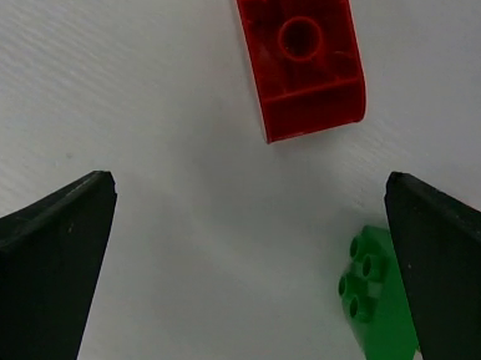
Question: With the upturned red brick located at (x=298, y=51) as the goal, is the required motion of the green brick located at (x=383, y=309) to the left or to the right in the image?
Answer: left

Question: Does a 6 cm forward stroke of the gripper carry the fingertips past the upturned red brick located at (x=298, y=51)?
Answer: yes

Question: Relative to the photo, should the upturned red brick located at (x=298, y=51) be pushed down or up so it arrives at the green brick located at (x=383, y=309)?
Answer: down

